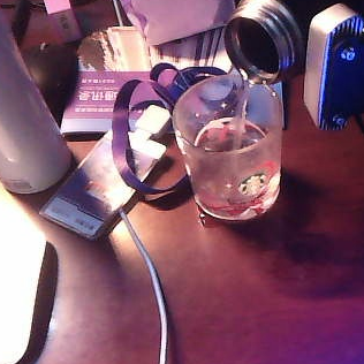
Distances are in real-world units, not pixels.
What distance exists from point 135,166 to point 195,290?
0.418ft

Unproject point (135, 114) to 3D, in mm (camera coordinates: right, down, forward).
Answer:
(-42, -62, 494)

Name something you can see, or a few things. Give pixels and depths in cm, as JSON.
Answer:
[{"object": "cup", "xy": [231, 152], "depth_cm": 34.9}]

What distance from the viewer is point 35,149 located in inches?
17.13

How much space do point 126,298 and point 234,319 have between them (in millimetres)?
83

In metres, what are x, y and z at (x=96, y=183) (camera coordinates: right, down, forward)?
(-0.072, 0.002, 0.460)

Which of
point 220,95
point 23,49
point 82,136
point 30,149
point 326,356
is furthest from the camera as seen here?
point 23,49

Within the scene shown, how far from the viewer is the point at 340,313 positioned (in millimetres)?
362

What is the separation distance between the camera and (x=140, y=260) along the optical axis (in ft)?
1.358

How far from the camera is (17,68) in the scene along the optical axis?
0.386 m

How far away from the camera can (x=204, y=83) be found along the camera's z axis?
38.6 cm

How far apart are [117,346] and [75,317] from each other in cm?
4.0

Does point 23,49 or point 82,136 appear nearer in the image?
point 82,136

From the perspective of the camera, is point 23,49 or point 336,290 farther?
point 23,49

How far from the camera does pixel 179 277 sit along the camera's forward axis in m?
0.399

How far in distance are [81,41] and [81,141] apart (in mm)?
138

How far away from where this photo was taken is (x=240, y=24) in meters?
0.320

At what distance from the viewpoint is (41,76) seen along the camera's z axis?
51.5 cm
